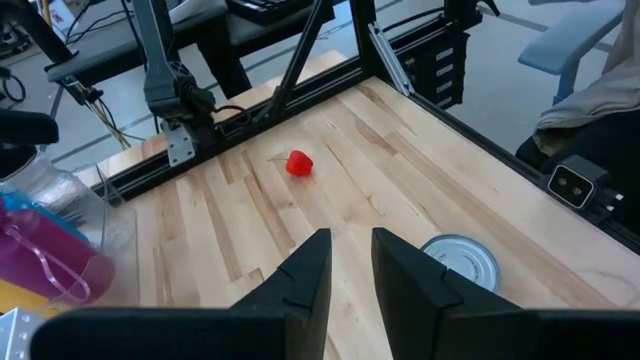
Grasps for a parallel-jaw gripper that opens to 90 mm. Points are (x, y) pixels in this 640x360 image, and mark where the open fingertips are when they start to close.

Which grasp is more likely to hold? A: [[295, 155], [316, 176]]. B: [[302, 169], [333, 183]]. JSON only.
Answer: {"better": "A", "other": "finger_hits_object"}

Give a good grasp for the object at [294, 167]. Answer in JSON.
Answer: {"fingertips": [[291, 185], [313, 154]]}

